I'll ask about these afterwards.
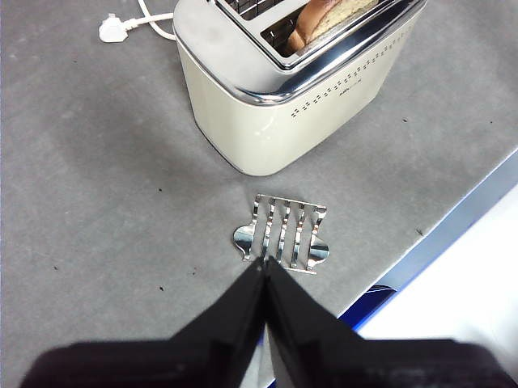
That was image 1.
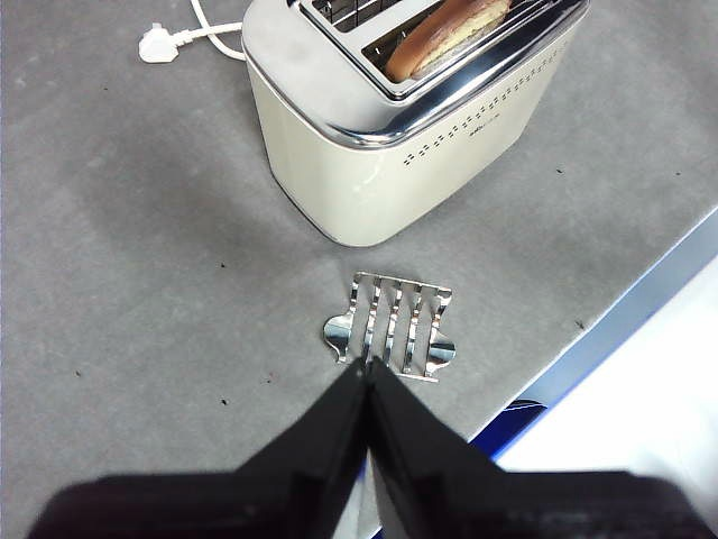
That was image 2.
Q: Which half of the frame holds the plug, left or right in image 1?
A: Left.
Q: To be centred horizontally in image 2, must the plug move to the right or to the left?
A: Right.
